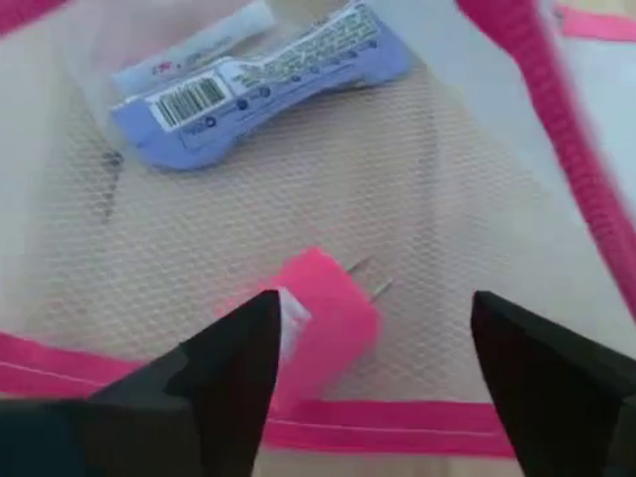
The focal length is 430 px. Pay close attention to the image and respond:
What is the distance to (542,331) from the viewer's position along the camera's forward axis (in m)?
0.080

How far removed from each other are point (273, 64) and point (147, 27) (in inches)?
2.71

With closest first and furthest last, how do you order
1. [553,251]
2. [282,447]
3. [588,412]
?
[588,412]
[282,447]
[553,251]

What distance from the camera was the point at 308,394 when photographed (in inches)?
5.81

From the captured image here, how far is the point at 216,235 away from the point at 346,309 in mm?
57

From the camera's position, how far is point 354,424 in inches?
5.75

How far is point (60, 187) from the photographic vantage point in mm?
168

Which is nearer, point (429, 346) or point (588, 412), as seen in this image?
point (588, 412)

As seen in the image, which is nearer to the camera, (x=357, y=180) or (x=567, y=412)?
(x=567, y=412)

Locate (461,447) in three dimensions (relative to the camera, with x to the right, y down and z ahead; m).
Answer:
(0.050, 0.073, 0.148)

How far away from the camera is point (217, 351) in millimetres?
72

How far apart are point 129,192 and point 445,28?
0.578 feet

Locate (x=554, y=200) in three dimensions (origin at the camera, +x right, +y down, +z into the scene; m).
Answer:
(0.109, -0.017, 0.193)

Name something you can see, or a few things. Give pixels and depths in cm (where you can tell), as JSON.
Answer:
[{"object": "mesh pouch", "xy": [317, 174]}, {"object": "blue labelled packet", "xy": [251, 85], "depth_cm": 17.7}, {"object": "pink plug", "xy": [322, 318], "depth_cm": 15.2}]

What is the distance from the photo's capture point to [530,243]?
183 mm

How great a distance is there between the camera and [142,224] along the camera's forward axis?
0.166 m

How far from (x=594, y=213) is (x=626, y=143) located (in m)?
0.053

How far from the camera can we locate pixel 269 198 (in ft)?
0.580
